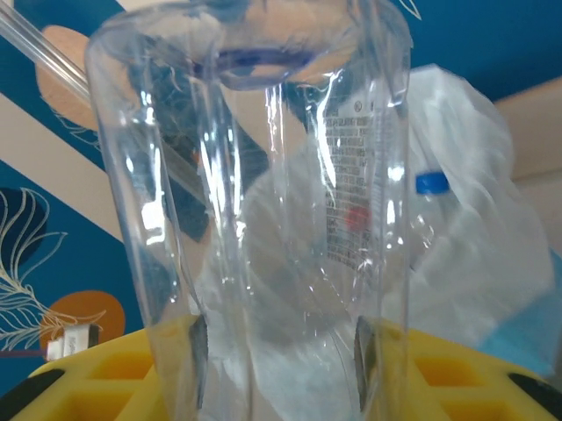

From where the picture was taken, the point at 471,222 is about 16.0 cm away.
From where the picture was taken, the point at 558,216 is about 42.2 cm away.
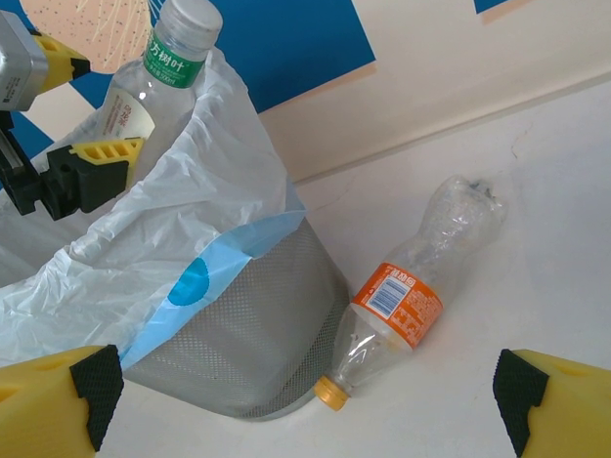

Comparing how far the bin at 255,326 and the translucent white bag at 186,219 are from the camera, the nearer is the translucent white bag.
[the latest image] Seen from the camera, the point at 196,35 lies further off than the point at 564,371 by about 18.4 cm.
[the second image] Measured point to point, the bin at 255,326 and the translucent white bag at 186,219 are 12.2 cm apart.
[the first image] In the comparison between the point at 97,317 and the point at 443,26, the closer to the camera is the point at 443,26.
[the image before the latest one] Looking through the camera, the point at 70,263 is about 70.1 cm away.
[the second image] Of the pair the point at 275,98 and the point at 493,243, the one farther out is the point at 275,98.
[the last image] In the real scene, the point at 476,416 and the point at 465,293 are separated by 11.3 cm, point to point.
